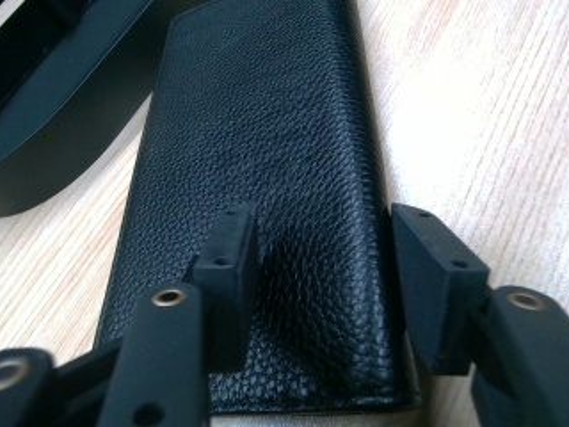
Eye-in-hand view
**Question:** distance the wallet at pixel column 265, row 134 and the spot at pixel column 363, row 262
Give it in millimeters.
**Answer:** 57 millimeters.

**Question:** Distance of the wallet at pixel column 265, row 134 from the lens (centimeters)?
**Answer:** 12.4 centimeters.

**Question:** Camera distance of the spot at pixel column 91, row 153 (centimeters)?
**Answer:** 20.0 centimeters.

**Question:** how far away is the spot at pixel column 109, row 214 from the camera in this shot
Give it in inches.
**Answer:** 7.0 inches.

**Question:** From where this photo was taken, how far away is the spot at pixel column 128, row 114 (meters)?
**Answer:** 0.205 meters.

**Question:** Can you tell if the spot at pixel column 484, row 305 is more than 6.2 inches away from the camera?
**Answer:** No.

